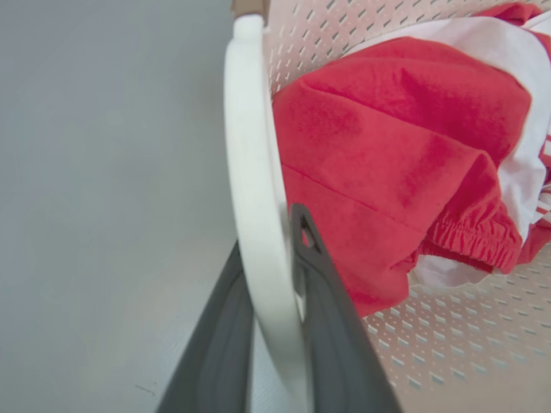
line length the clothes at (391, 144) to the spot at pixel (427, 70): 4.2 cm
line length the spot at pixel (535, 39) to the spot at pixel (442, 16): 5.4 cm
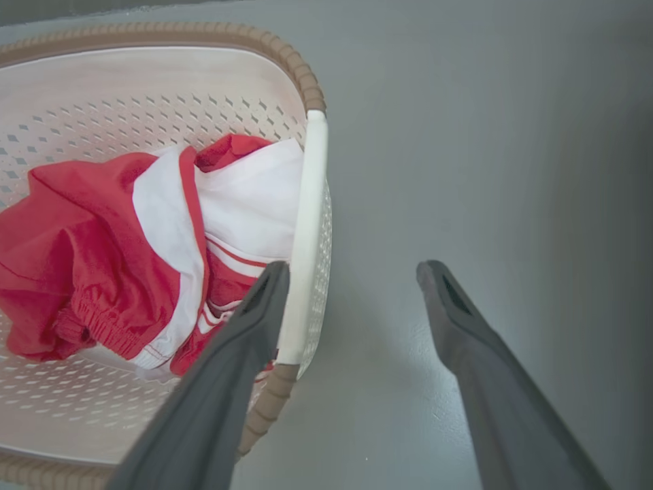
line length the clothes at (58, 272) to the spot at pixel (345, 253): 21.4 cm
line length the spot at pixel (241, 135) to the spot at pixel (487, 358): 24.1 cm
